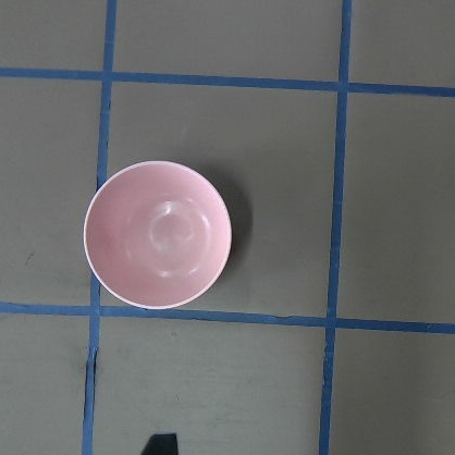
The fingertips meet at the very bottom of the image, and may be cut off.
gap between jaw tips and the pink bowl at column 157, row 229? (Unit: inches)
15.3 inches.
